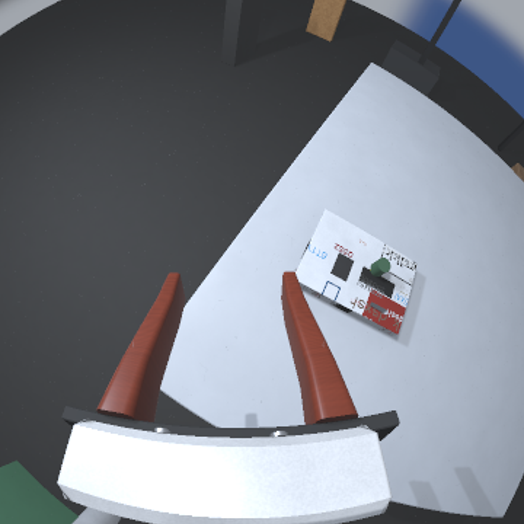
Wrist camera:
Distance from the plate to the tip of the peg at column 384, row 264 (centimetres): 2 cm
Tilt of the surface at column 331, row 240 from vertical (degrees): 90 degrees
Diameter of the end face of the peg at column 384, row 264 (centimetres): 2 cm
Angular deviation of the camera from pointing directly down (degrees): 21 degrees
